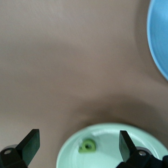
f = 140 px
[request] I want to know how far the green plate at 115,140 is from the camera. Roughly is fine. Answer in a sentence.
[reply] The green plate at 115,140 has a depth from the camera of 23 cm.
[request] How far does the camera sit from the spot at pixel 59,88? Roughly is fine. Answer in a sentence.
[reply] The estimated depth of the spot at pixel 59,88 from the camera is 23 cm.
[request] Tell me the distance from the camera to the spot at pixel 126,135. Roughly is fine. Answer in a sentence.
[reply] The range from the camera to the spot at pixel 126,135 is 13 cm.
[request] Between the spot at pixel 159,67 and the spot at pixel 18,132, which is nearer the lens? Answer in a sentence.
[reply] In this photo, of the spot at pixel 18,132 and the spot at pixel 159,67, the one closer to the camera is the spot at pixel 159,67.
